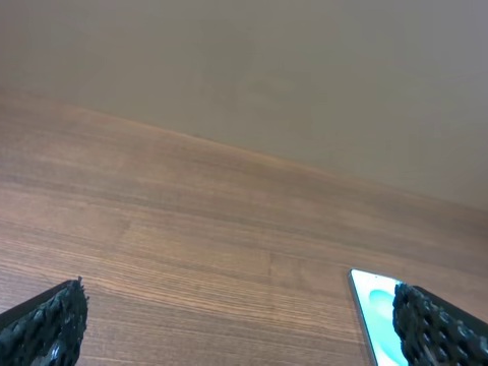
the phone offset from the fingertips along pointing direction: 21.9 centimeters
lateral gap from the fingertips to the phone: right: 14.7 centimeters
